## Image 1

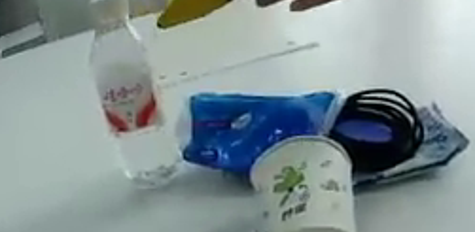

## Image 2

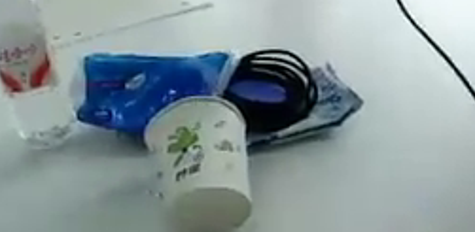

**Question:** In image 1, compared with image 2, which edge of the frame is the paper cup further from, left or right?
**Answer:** Left

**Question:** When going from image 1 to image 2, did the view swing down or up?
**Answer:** Down

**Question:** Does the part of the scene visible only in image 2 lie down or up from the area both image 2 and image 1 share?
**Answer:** Down

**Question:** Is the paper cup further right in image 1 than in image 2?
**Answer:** Yes

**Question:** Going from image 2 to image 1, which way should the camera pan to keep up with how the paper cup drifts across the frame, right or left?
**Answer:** Right

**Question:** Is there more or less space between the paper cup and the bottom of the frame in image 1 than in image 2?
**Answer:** Less

